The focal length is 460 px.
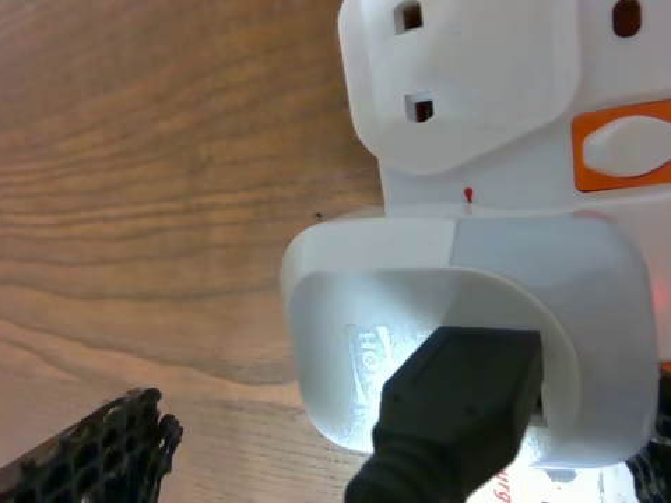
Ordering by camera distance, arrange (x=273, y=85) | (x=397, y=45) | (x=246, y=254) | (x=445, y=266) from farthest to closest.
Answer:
(x=246, y=254) → (x=273, y=85) → (x=397, y=45) → (x=445, y=266)

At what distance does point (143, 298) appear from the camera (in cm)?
20.5

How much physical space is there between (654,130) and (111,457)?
114 millimetres

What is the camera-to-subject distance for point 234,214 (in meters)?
0.169

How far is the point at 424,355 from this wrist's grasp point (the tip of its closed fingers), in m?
0.039

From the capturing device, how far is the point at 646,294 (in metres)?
0.065

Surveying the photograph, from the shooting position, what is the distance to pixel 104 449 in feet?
0.259

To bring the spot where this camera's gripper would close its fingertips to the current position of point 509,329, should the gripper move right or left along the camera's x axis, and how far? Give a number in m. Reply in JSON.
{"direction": "right", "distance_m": 0.019}

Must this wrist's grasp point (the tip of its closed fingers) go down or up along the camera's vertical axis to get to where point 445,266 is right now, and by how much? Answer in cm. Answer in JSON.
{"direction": "up", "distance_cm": 3.2}

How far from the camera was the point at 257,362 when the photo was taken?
0.596 feet

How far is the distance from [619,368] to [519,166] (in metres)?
0.043

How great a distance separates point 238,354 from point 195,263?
4.0cm

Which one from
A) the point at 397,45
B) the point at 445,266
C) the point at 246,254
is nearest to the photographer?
the point at 445,266

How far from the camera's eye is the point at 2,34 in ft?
0.674

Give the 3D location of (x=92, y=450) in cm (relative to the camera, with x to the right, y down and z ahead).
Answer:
(-4.0, 3.3, 7.7)

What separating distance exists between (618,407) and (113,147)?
0.635 feet

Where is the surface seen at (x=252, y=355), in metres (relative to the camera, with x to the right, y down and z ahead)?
(-0.032, 0.041, 0.182)

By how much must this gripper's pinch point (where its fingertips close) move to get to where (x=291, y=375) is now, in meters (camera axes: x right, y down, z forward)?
(-0.023, 0.013, 0.080)

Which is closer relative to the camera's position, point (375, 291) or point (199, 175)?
point (375, 291)

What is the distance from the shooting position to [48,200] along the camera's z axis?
0.220m

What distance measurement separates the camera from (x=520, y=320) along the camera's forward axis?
65mm

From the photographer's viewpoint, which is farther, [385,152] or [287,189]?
[287,189]

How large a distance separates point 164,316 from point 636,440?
18.1 centimetres

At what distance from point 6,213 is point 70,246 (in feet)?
0.163

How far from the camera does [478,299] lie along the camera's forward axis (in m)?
0.067

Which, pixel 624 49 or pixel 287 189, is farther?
pixel 287 189

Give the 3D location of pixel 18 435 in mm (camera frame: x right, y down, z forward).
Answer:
(-199, 116, 300)
